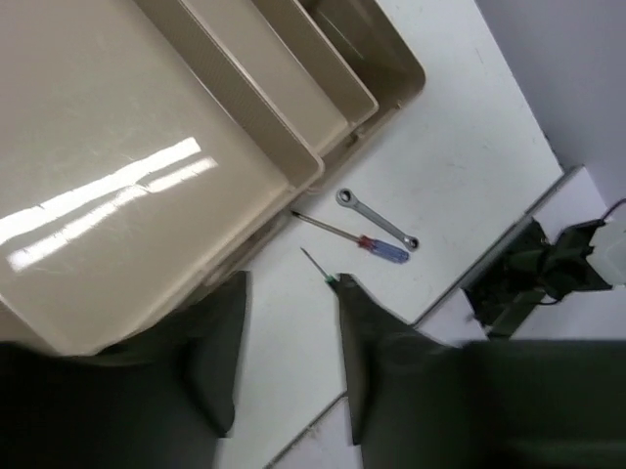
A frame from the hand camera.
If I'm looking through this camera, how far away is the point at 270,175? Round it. 24 cm.
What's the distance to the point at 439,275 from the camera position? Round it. 54 cm.
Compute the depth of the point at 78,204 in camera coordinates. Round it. 20 cm.
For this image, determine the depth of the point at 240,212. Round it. 23 cm.
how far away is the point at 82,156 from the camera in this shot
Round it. 20 cm.
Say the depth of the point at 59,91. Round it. 20 cm.
